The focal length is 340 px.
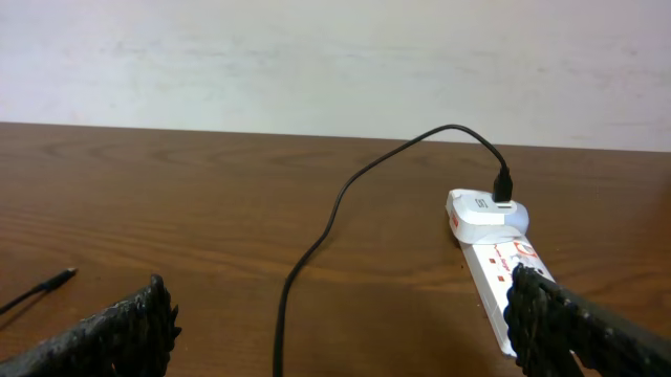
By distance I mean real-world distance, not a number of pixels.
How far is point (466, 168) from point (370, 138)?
17.5 cm

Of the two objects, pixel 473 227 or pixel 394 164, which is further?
pixel 394 164

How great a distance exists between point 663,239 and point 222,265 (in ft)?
1.594

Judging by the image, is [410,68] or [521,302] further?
[410,68]

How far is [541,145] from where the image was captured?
59.8 cm

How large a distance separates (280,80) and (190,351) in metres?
0.443

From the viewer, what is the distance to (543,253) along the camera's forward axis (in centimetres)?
35.9

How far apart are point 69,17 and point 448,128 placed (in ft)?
2.152

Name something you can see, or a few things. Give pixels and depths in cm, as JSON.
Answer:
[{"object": "strip", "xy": [492, 243], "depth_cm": 32.9}]

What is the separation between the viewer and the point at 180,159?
54.0cm

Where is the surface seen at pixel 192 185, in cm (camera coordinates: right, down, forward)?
(-19.4, -0.1, 47.0)

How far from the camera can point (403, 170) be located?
516mm

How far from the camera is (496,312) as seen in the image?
0.274m

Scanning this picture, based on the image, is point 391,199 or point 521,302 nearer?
point 521,302

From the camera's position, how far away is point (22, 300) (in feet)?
0.978

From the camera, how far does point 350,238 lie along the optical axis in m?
0.378

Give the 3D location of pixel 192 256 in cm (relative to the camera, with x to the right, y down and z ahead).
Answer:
(-14.4, 7.1, 35.0)

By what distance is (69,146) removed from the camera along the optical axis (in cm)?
57.9
